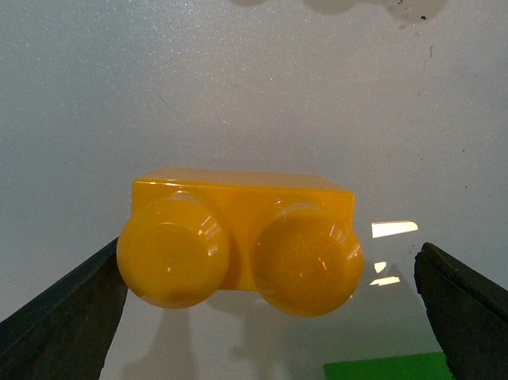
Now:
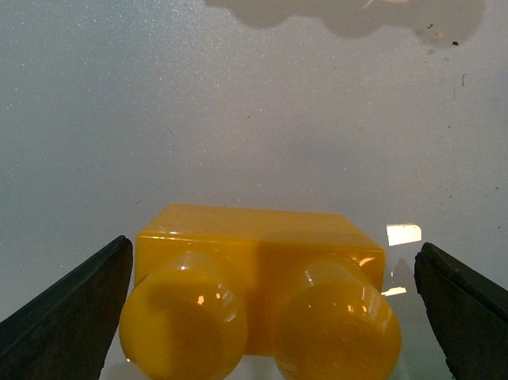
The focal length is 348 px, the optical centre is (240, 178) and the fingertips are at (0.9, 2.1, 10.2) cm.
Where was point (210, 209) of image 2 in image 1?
[202, 171]
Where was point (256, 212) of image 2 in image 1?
[243, 173]
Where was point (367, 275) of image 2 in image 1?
[339, 215]
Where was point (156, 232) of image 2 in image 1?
[150, 178]
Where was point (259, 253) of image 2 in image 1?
[241, 196]
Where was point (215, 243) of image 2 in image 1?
[203, 188]
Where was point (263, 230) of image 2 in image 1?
[246, 180]
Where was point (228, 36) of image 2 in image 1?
[217, 14]
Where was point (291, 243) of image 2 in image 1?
[270, 187]
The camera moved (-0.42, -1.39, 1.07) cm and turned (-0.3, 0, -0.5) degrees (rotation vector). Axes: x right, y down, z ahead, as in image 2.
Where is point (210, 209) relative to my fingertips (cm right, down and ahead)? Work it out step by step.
Match in image 1: (202, 171)
Lens distortion: small
With the camera's turn undone = (202, 171) rotated by (0.3, 0, 0.5) degrees = (202, 169)
Shift in y = 169 − 209 = -40 px
Pixels from centre = 169 − 178 = -9 px
Depth = (focal length × move down − pixels from centre × move ahead) ÷ shift = (348 × (-1.39) − (-9) × 1.07) ÷ (-40) = (-483.72 − (-9.63)) ÷ (-40) = -474.09 ÷ (-40) = 11.9 cm
Right of the camera = (x − centre x) × depth ÷ focal length = (210 − 240) × 11.9 ÷ 348 = -1.0 cm
Down from the camera = (y − centre y) × depth ÷ focal length = (209 − 178) × 11.9 ÷ 348 = 1.1 cm
From the fingertips = (right, down, depth) − fingertips = (-1.0, 1.1, 11.9) − (0.9, 2.1, 10.2) = (-1.9, -1.0, 1.7) cm
Between the fingers? no
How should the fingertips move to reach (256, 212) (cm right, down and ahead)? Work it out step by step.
Match in image 1: (243, 173)
Lens distortion: small
With the camera's turn undone = (243, 173) rotated by (0.3, 0, 0.5) degrees = (243, 171)
Shift in y = 171 − 212 = -41 px
Pixels from centre = 171 − 178 = -7 px
Depth = (focal length × move down − pixels from centre × move ahead) ÷ shift = (348 × (-1.39) − (-7) × 1.07) ÷ (-41) = (-483.72 − (-7.49)) ÷ (-41) = -476.23 ÷ (-41) = 11.6 cm
Right of the camera = (x − centre x) × depth ÷ focal length = (256 − 240) × 11.6 ÷ 348 = 0.5 cm
Down from the camera = (y − centre y) × depth ÷ focal length = (212 − 178) × 11.6 ÷ 348 = 1.1 cm
From the fingertips = (right, down, depth) − fingertips = (0.5, 1.1, 11.6) − (0.9, 2.1, 10.2) = (-0.4, -1.0, 1.4) cm
Between the fingers? no
